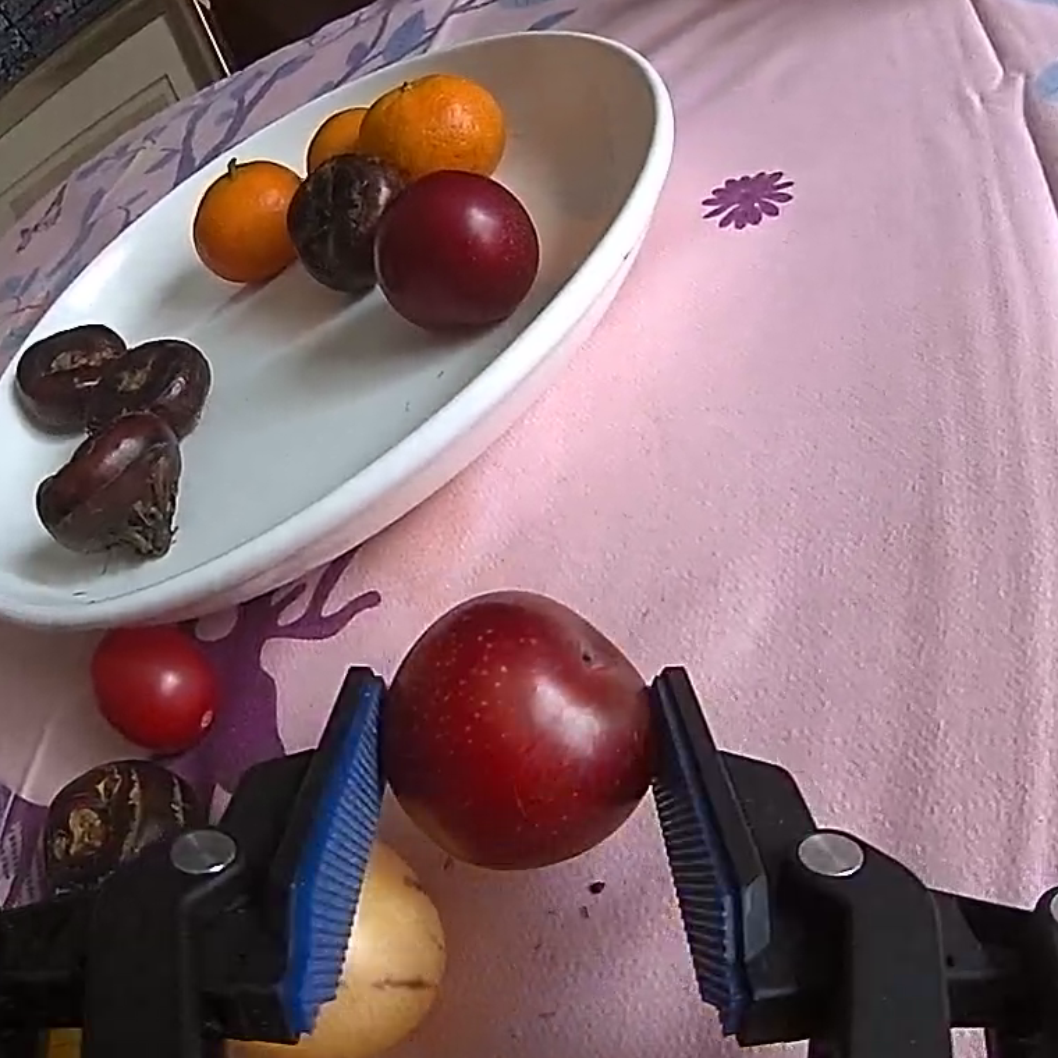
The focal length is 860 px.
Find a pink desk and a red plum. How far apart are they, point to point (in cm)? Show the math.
Pink desk: pixel (1004, 433), depth ≈ 14.1 cm
Red plum: pixel (519, 728), depth ≈ 10.1 cm
Difference in the image plane ≈ 9.8 cm
Depth difference = 14.1 - 10.1 = 4.0 cm
Distance = sqrt(difference in the image plane^2 + depth difference^2) = sqrt(9.8^2 + 4.0^2) = 10.6 cm
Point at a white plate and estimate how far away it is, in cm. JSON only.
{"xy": [294, 531], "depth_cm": 15.1}
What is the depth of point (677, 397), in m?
0.184
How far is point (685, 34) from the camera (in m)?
0.303
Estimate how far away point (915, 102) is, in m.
0.215
